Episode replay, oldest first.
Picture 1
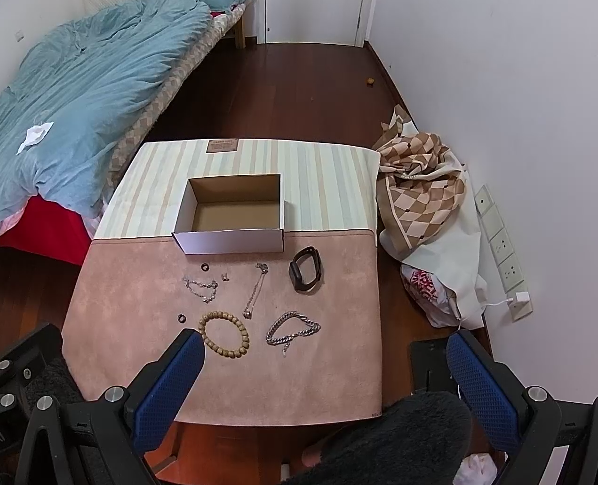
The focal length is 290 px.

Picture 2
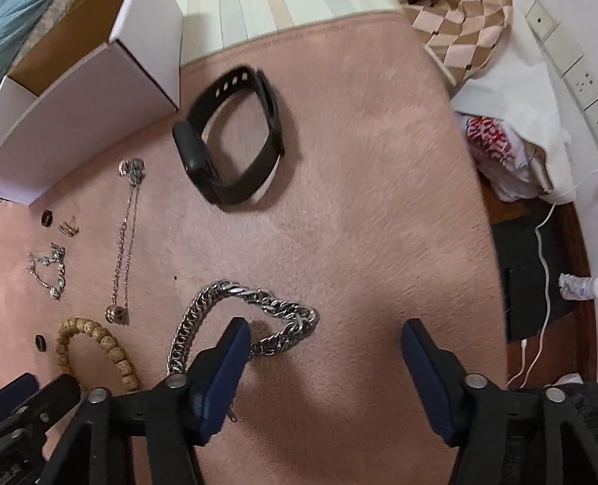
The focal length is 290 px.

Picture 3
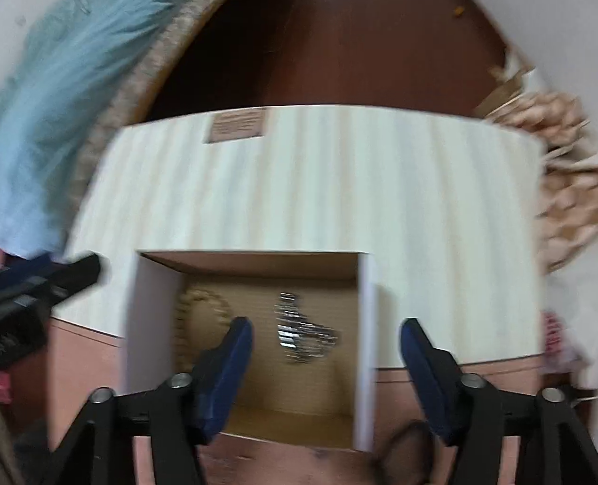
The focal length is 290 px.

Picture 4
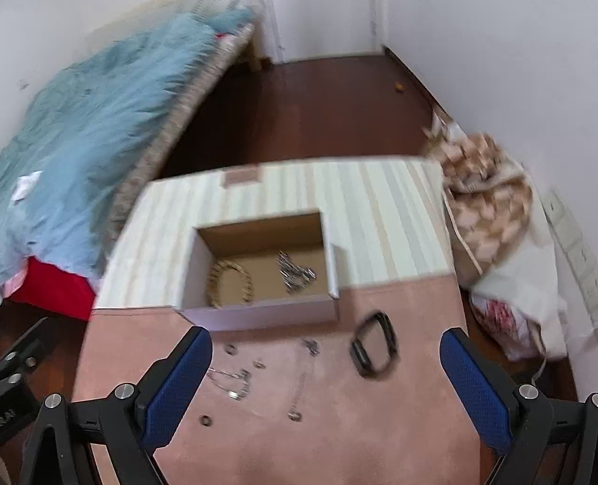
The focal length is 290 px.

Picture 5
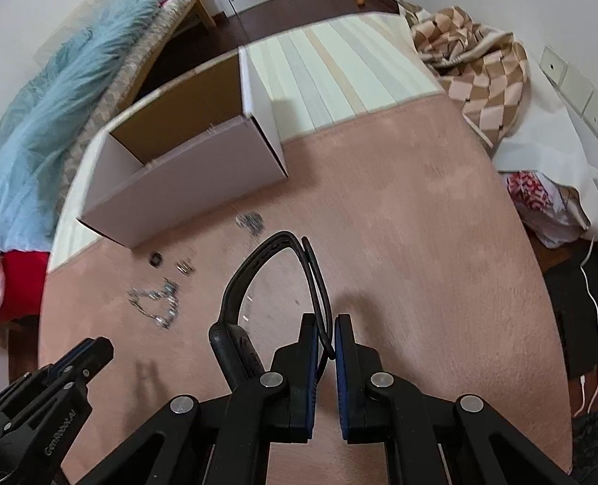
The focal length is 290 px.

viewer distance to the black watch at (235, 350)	10.3 cm
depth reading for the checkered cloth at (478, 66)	50.1 cm
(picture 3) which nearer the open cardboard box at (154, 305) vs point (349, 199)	the open cardboard box at (154, 305)
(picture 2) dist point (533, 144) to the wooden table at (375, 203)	43.4 cm
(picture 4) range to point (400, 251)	37.9 cm
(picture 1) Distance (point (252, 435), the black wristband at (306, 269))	55.8 cm
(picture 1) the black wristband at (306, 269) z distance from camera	48.0 cm
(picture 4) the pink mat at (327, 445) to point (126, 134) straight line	72.5 cm
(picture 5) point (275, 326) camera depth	18.1 cm
